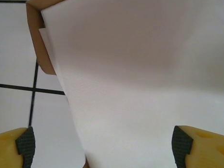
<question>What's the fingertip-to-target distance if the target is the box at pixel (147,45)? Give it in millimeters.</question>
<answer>81 mm</answer>
